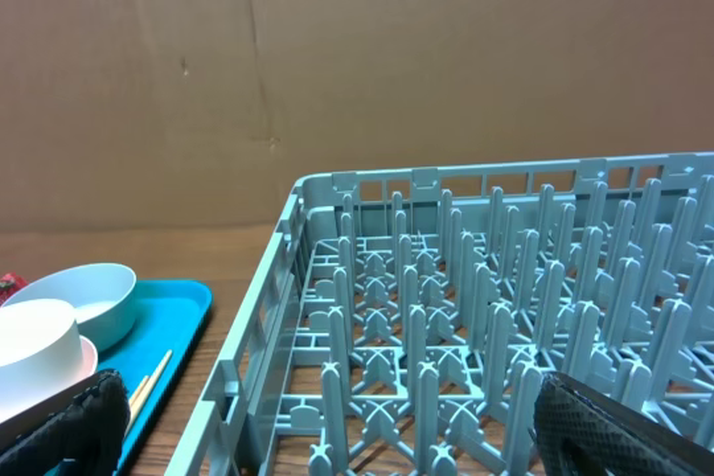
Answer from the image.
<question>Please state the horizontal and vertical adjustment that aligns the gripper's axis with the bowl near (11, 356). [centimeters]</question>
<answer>Go 19.8 centimeters left and 10.7 centimeters down.</answer>
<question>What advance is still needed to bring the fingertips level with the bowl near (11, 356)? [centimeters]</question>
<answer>13.6 centimeters or so.</answer>
